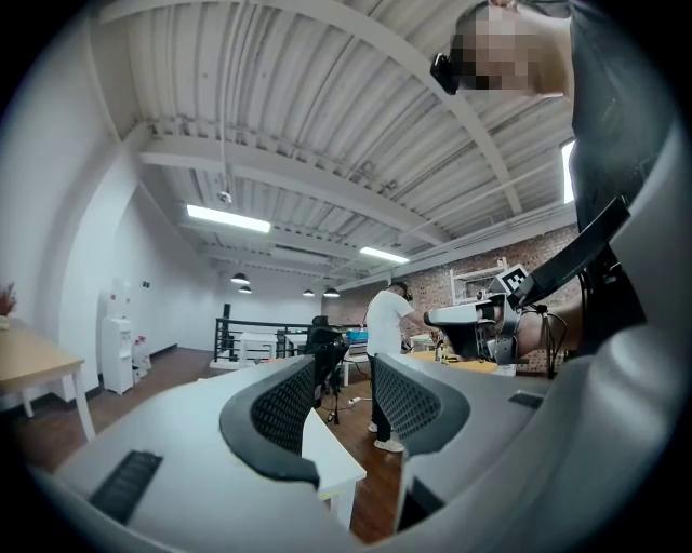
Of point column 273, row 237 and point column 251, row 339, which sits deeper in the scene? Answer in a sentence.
That would be point column 273, row 237.
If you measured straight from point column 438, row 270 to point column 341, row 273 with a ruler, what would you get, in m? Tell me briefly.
Close to 2.98 m.
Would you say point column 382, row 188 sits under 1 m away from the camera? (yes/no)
No.
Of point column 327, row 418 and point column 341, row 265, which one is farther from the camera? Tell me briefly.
Point column 341, row 265.
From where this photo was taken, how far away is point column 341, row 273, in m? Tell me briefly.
5.42 m, roughly.
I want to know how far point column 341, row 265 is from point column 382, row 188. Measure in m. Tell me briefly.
~2.91 m
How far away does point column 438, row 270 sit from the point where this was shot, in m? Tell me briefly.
Looks like 3.74 m.
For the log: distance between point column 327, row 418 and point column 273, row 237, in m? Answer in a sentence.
I'd say 3.32 m.
